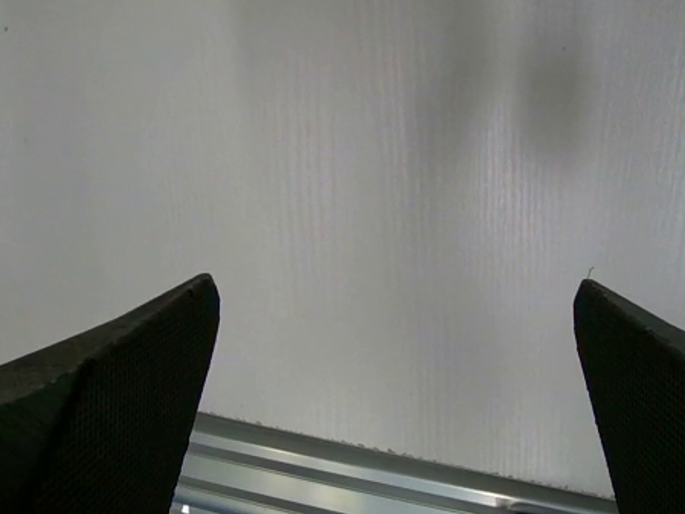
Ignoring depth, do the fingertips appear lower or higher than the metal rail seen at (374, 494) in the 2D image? Higher.
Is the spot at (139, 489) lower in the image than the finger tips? Yes.
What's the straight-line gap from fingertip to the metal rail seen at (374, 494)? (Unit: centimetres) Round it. 25 cm.
